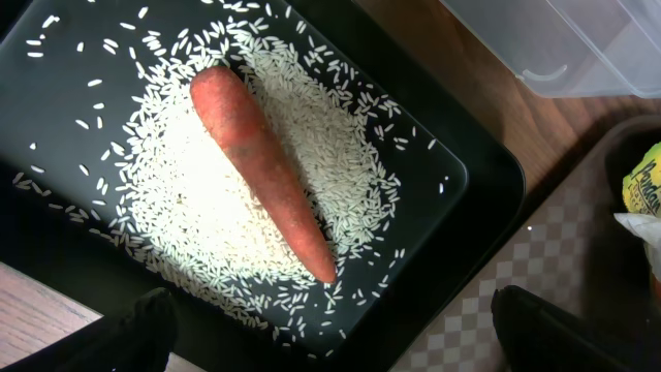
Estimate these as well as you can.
Counting pixel columns from the left edge, does the carrot come before the middle column?
=> yes
To tow the carrot further from the centre of the photo, which side of it should the rope be tied to, left or right?
=> left
